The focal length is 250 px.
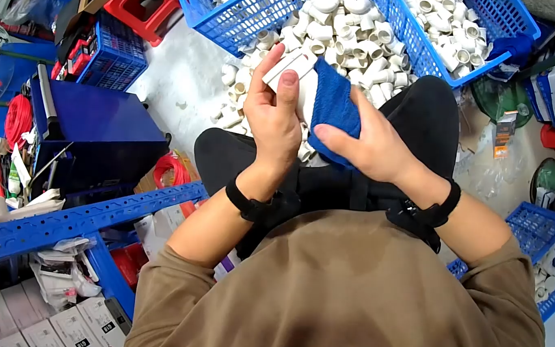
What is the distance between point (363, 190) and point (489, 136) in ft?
3.335

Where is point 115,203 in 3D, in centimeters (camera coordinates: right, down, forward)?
(-48.7, 10.1, 63.6)

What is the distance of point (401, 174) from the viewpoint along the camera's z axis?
0.856 ft

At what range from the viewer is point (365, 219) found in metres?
0.399

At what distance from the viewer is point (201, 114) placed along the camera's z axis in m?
1.274

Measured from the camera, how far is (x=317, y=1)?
76.2 cm

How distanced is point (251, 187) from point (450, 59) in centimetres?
92.9

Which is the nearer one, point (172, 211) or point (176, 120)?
point (172, 211)

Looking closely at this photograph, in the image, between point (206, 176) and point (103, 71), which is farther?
point (103, 71)

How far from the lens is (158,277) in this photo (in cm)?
30.6

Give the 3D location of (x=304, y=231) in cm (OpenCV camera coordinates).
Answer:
(4.5, 9.9, 41.9)

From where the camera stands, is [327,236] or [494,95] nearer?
[327,236]

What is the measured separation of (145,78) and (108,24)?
464 millimetres

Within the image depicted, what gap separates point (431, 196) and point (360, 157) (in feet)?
0.366

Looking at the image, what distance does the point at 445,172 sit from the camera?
0.398 m

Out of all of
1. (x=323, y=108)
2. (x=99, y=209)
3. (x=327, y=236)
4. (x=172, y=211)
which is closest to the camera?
(x=323, y=108)

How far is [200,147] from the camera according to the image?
2.235 feet

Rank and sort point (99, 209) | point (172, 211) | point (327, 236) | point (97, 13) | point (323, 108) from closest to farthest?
1. point (323, 108)
2. point (327, 236)
3. point (99, 209)
4. point (172, 211)
5. point (97, 13)

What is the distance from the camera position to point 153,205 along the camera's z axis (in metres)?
0.794

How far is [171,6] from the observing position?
1126 mm

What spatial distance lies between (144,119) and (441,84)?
1443 millimetres

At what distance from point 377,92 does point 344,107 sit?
766mm

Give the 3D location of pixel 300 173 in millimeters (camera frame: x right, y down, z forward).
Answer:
(49, 1, 551)
